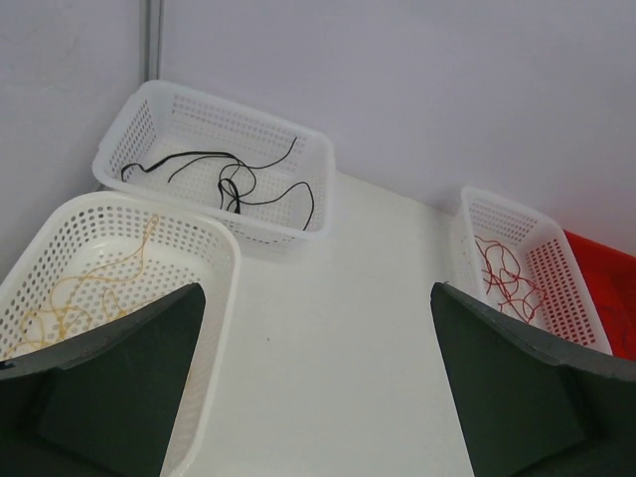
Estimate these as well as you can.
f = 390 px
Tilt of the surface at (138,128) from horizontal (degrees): 81
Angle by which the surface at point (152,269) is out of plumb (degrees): 89
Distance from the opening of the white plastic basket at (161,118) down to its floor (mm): 98
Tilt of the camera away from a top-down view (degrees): 43
